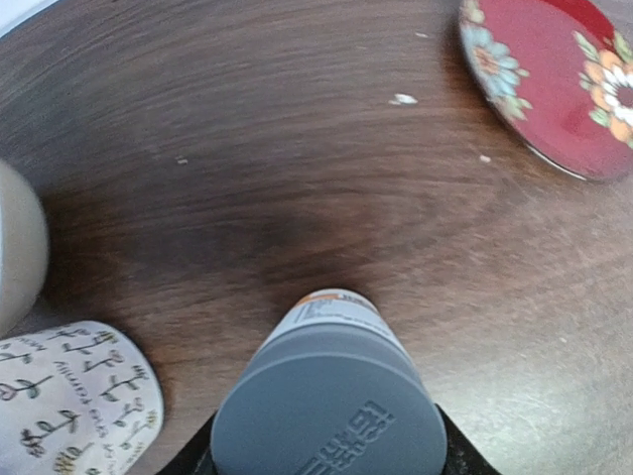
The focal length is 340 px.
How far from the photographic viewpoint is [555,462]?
15.9cm

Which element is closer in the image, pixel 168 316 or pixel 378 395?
pixel 378 395

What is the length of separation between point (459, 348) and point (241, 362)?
11.7cm

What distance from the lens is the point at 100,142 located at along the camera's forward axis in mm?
177

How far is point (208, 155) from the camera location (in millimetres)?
174

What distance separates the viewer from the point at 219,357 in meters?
0.17

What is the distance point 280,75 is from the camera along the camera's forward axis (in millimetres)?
175

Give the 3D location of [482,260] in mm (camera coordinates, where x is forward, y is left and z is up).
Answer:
(167, -89, -12)

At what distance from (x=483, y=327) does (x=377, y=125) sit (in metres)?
0.12

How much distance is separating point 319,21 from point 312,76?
0.132 ft

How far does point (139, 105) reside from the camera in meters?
0.18

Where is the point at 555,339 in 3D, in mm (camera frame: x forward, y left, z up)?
(164, -145, -61)

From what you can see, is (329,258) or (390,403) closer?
(390,403)

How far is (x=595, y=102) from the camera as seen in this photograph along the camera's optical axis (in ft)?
0.53

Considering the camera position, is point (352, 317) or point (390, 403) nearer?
point (390, 403)

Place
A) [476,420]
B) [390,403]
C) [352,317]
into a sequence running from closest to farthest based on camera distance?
[390,403]
[352,317]
[476,420]

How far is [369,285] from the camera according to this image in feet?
0.55

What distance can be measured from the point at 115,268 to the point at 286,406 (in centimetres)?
15.8

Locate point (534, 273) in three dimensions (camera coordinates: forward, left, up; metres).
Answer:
(0.166, -0.125, -0.020)

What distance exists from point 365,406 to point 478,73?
6.75 inches

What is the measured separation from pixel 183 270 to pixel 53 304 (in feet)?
0.34

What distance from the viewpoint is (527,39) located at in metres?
0.16

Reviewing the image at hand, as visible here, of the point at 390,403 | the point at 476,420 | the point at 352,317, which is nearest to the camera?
the point at 390,403
